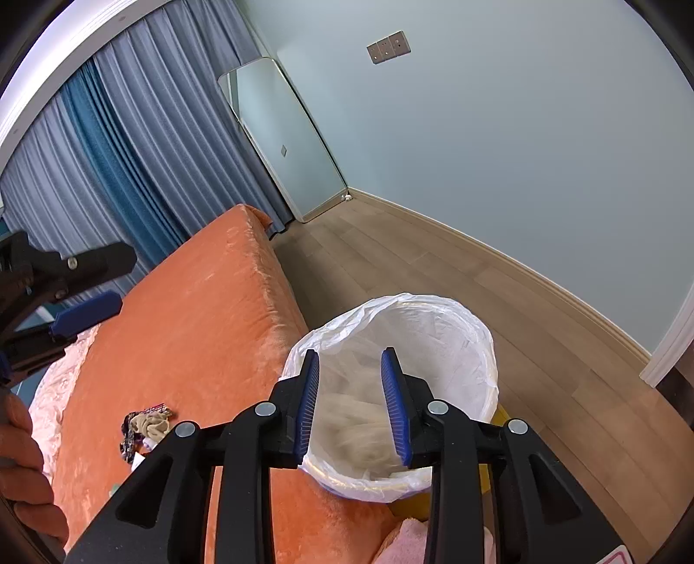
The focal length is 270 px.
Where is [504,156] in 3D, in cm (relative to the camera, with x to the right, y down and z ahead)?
(48.9, -42.3, 66.3)

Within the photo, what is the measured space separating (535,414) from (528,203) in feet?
2.13

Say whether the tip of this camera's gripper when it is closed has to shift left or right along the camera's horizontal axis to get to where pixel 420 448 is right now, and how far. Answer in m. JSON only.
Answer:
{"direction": "right", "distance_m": 0.019}

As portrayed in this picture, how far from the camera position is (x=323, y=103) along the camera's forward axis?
58.71 inches

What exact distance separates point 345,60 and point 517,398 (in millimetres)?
1568

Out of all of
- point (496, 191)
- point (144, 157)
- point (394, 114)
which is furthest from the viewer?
point (144, 157)

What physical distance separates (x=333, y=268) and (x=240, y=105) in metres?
1.52

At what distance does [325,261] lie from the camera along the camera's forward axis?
155.9 centimetres

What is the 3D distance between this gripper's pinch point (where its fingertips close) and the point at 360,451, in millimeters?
238

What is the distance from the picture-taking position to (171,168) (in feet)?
5.06

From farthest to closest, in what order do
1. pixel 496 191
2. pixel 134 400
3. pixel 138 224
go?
pixel 138 224 > pixel 496 191 > pixel 134 400

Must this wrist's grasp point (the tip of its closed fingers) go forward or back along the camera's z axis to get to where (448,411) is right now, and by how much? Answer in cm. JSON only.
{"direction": "back", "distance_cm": 5.5}

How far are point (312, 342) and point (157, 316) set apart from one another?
818 millimetres

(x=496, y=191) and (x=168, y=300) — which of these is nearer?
(x=496, y=191)

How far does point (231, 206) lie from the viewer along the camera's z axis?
191.4 cm

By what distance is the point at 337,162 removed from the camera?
1990mm

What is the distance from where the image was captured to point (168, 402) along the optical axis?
0.45 metres

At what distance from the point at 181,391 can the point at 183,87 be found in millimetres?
2084

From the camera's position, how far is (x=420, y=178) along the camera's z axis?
3.868 feet

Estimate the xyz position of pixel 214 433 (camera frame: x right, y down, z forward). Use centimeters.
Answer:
(-4.3, 4.5, 6.9)

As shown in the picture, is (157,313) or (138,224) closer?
(157,313)

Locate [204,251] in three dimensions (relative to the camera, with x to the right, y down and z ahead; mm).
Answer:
(-642, -175, 1070)

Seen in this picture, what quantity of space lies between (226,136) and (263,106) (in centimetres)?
38.8

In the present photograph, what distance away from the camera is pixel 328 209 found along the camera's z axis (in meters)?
2.14

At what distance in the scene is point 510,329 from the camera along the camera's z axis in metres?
0.80

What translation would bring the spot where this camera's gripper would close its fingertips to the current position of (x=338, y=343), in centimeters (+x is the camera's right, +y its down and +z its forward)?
(-1.5, 3.4, 23.1)

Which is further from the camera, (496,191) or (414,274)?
(414,274)
